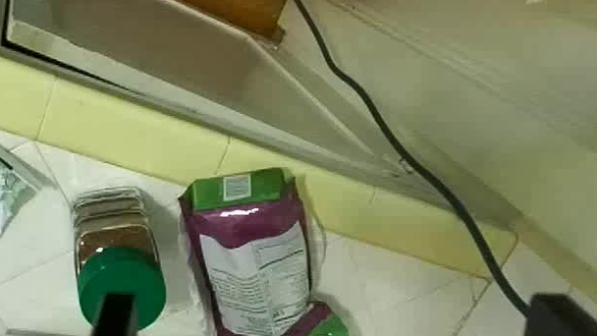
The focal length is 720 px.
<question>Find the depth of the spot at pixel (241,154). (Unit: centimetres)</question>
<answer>Somewhere near 64.3cm.</answer>
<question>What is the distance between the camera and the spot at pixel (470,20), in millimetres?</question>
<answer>Approximately 1186mm.</answer>
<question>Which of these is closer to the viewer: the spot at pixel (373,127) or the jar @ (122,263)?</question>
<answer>The jar @ (122,263) is closer to the camera.</answer>
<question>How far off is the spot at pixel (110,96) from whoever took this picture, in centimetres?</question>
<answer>Estimated at 58.8cm.</answer>
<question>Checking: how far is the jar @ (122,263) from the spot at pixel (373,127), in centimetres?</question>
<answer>~53.9cm</answer>
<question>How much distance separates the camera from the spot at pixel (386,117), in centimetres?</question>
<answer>Depth: 104.6cm.</answer>
